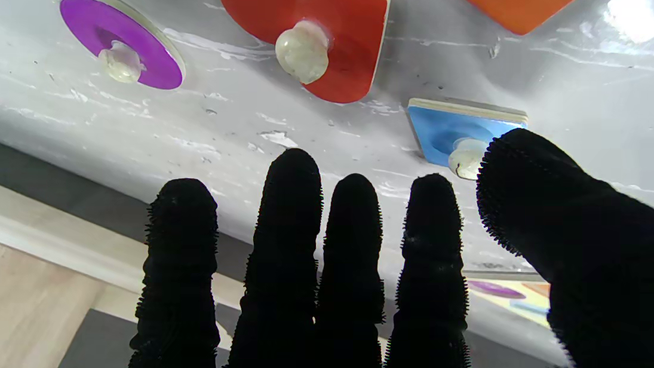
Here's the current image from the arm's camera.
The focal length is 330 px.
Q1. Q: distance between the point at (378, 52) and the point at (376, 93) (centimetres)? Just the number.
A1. 2.0

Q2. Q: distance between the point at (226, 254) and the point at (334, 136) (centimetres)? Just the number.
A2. 42.4

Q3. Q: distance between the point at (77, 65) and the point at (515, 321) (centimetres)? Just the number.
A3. 49.9

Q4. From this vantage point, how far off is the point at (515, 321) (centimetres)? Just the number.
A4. 41.1

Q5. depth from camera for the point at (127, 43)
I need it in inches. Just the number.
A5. 4.6

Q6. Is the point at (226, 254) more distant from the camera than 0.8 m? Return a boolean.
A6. false

